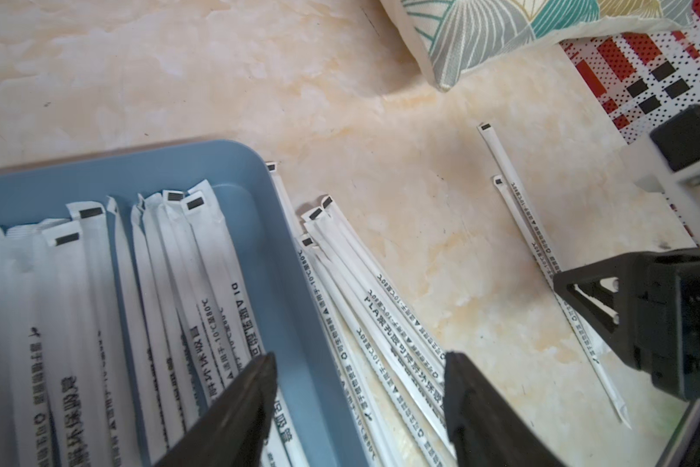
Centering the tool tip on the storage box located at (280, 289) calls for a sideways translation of 1.9 inches to the left.
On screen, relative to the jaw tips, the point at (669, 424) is lower.
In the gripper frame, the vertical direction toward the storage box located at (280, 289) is down.
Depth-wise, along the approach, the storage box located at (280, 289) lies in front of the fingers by 3.3 inches.
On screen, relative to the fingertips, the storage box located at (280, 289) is higher.
